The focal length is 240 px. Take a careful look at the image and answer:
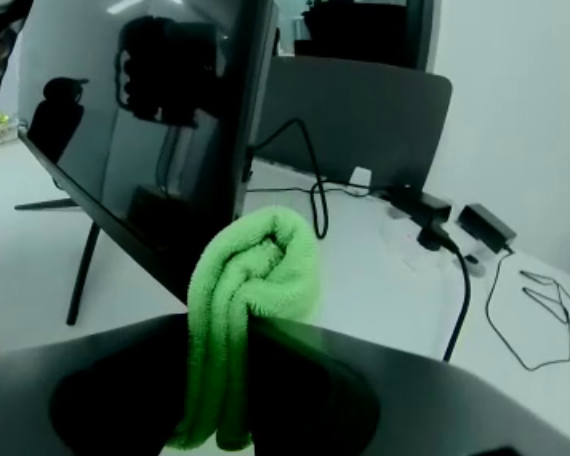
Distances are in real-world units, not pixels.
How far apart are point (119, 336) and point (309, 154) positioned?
0.511 metres

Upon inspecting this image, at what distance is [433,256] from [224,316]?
1.175 feet

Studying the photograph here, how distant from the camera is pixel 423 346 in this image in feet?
0.775

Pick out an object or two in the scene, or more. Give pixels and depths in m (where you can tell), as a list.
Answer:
- cloth (253, 282): 0.098 m
- monitor (176, 36)

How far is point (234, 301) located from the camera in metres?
0.093

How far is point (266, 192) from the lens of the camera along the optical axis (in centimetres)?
46.2

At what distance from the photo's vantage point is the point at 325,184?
0.526 meters

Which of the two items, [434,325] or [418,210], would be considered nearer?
[434,325]

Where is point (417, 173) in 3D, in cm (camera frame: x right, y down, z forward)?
(24.9, -9.5, 43.9)

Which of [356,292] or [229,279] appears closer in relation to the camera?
[229,279]

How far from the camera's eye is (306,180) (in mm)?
522

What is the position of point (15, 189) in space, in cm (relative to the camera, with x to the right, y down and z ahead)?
(-59.0, -6.9, 32.5)

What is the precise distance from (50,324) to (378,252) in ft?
1.365

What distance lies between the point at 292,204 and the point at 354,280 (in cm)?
18.5

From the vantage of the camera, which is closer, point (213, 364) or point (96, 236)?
point (213, 364)

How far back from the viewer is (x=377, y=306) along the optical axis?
0.275 m

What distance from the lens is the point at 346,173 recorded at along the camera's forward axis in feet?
1.648

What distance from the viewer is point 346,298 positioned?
11.04 inches
